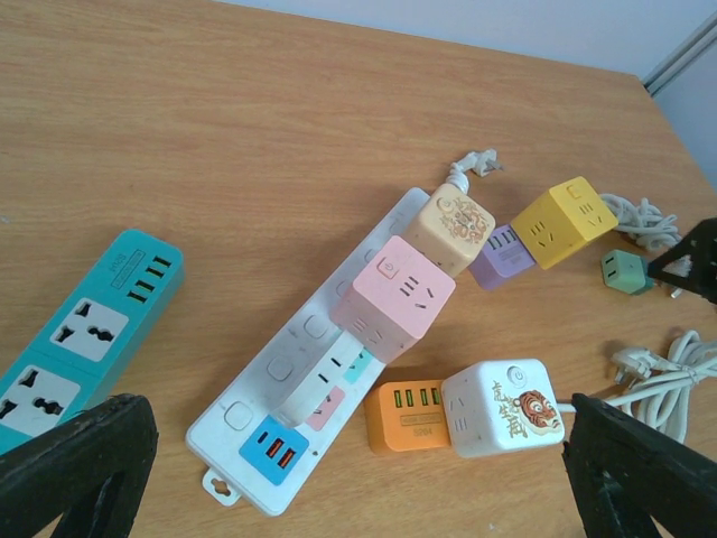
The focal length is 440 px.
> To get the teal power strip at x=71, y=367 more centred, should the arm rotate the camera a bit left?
Yes.
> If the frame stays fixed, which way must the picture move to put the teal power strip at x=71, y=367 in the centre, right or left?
Right.
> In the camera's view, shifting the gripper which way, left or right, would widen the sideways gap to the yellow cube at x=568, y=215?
Left.
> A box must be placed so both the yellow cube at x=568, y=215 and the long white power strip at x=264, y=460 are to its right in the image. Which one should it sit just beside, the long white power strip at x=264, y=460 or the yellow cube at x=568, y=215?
The long white power strip.
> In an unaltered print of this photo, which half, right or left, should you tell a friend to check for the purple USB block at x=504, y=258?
Right.
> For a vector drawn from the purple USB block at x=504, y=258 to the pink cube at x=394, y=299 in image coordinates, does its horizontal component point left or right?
Left.
